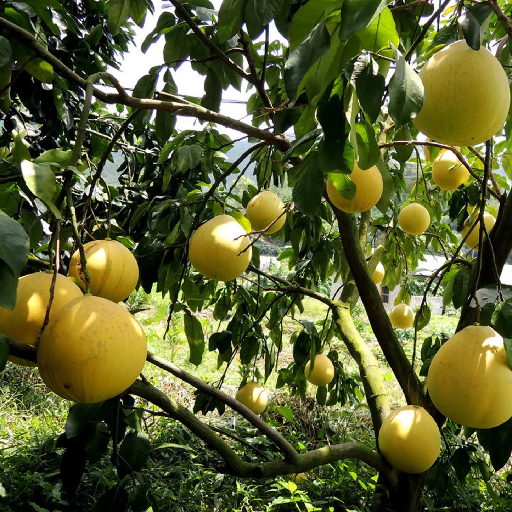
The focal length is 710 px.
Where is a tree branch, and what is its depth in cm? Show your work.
Location: (229, 402)
Edges: (148, 352), (297, 453)
Size in pixels = √((297 − 148)² + (453 − 352)²) = 180 px
True size ≈ 41.2 cm
Depth = focal length × true size ÷ size in pixels = 710 × 41.2 ÷ 180 = 162.5 cm
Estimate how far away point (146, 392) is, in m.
1.529
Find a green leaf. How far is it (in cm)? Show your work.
Location: (334, 130)
Edges: (332, 81), (333, 182)
Size in pixels = √((333 − 332)² + (182 − 81)²) = 101 px
True size ≈ 14.4 cm
Depth = focal length × true size ÷ size in pixels = 710 × 14.4 ÷ 101 = 101.2 cm
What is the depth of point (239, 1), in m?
1.285
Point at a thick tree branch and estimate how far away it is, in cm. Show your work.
Location: (377, 309)
Edges: (331, 203), (416, 403)
Size in pixels = √((416 − 331)² + (403 − 203)²) = 217 px
True size ≈ 59.5 cm
Depth = focal length × true size ÷ size in pixels = 710 × 59.5 ÷ 217 = 194.7 cm
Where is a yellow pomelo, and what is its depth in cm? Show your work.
Location: (91, 350)
Edges: (45, 384), (135, 319)
Size in pixels = √((135 − 45)² + (384 − 319)²) = 111 px
True size ≈ 16.2 cm
Depth = focal length × true size ÷ size in pixels = 710 × 16.2 ÷ 111 = 103.6 cm
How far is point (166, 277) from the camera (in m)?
1.862
